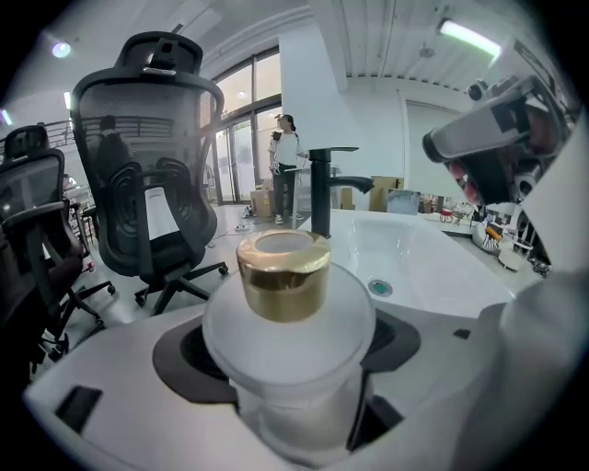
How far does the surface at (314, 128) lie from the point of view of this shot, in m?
2.32
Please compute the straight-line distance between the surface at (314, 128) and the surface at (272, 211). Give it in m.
1.83
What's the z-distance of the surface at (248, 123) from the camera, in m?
3.04
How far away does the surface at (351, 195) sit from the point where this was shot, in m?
2.57
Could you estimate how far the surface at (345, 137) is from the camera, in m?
2.22
